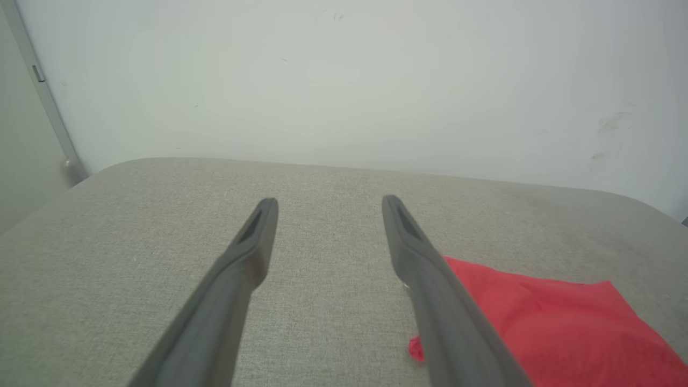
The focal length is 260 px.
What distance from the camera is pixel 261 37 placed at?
547 millimetres

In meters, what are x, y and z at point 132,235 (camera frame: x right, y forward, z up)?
(-0.240, 0.295, -0.059)

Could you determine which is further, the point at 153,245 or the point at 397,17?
the point at 397,17

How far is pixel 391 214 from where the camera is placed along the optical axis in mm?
91

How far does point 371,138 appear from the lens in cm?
66.5

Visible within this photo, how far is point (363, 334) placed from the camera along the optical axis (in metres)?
0.224

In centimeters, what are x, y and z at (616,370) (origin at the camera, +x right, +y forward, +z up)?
(20.2, 17.8, -13.8)

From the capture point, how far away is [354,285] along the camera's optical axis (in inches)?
10.32

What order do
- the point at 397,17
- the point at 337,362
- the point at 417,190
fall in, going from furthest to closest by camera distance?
1. the point at 397,17
2. the point at 417,190
3. the point at 337,362

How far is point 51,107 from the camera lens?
23.65 inches

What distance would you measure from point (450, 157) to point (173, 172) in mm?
626

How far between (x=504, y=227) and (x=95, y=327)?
0.463m

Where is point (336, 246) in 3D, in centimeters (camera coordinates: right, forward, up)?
(-0.7, 30.5, -7.2)

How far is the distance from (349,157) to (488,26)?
16.40 inches

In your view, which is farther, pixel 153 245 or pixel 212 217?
pixel 212 217

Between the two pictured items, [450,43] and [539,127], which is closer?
[450,43]

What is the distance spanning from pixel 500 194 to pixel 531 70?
1.140 feet

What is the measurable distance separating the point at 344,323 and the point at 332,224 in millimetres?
129

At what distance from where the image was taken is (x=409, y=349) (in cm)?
21.0

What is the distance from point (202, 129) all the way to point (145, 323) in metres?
0.536

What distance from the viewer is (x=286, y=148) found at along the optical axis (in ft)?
2.219

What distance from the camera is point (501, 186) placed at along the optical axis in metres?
0.493

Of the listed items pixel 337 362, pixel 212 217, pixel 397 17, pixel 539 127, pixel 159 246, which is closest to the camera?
pixel 337 362
